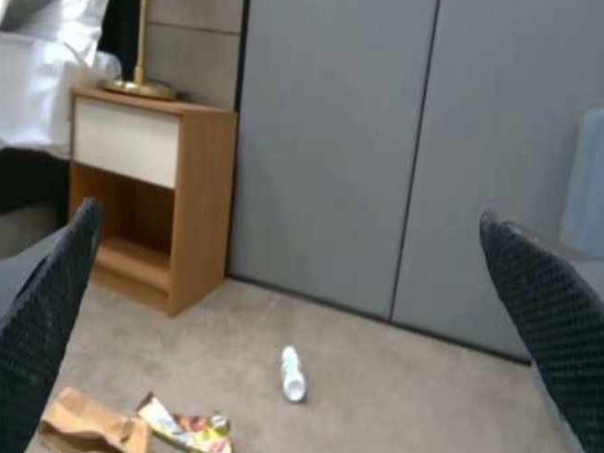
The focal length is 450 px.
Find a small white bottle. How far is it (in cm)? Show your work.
Pixel: (291, 373)
Opposite edges: (291, 346), (295, 402)
Apparent span = sqrt((295 - 291)^2 + (402 - 346)^2) = 56 px
True span ≈ 11.6 cm
Distance = focal length * true span / apparent span = 450 * 11.6 / 56 = 93.2 cm
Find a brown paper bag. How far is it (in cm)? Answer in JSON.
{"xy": [94, 437], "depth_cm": 71.8}
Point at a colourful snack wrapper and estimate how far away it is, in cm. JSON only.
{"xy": [185, 429], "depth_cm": 78.8}
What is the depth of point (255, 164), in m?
1.443
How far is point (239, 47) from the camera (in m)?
1.389
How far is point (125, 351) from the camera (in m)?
1.010
